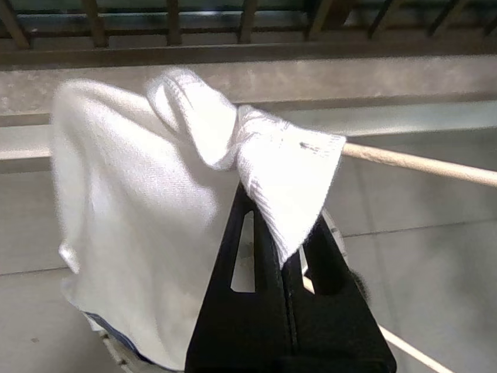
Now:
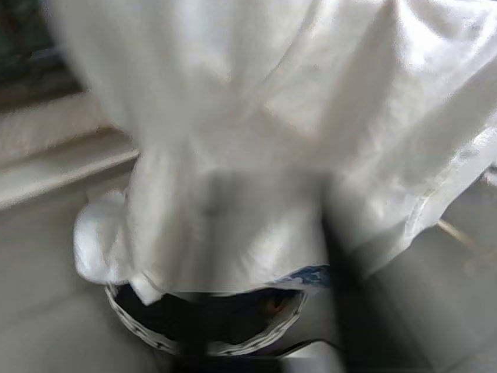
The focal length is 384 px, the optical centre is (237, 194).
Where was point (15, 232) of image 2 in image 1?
[47, 186]
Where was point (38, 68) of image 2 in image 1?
[104, 27]
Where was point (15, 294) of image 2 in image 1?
[25, 247]
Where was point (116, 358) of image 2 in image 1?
[97, 347]
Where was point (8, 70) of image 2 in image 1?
[75, 21]
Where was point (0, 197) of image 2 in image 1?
[40, 147]
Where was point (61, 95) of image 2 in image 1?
[121, 61]
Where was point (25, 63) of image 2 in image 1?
[91, 17]
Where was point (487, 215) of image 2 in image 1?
out of view
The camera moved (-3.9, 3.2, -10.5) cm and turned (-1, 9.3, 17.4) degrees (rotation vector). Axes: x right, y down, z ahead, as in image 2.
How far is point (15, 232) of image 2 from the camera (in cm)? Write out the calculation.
Match in image 1: (47, 186)
Lens distortion: small
Corrected for the turn = (47, 186) rotated by (1, -9.3, -17.4) degrees = (-31, 251)
Shift in x = -31 - 15 = -46 px
Pixels from centre = -31 - 237 = -268 px
Depth = (focal length * move right - pixels from centre * move ahead) / shift = (384 * (-3.9) - (-268) * (-10.5)) / (-46) = (-1497.6 - 2814) / (-46) = -4311.6 / (-46) = 93.7 cm
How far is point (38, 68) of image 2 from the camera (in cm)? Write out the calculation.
Match in image 1: (104, 27)
Lens distortion: small
Corrected for the turn = (104, 27) rotated by (1, -9.3, -17.4) degrees = (-22, 66)
Shift in x = -22 - 38 = -60 px
Pixels from centre = -22 - 237 = -259 px
Depth = (focal length * move right - pixels from centre * move ahead) / shift = (384 * (-3.9) - (-259) * (-10.5)) / (-60) = (-1497.6 - 2719.5) / (-60) = -4217.1 / (-60) = 70.3 cm
